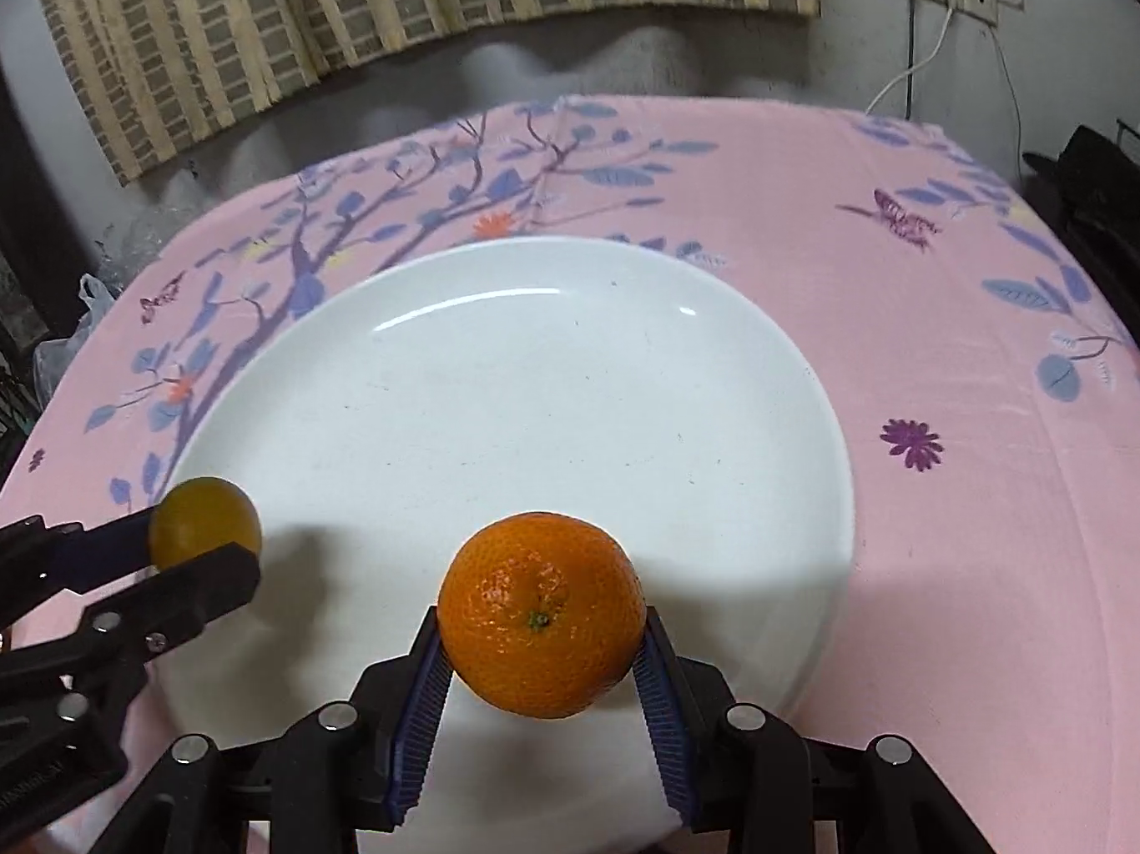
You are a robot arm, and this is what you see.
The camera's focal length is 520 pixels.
Q: Give your best guess for how wide the orange at <542, 613> is.
A: ~4.3 cm
Q: What's the camera depth reading for the orange at <542, 613>?
A: ~9.6 cm
Q: Compute the depth of the plate in camera coordinates.
A: ~19.9 cm
Q: i need the depth for the pink cloth
A: ~12.1 cm
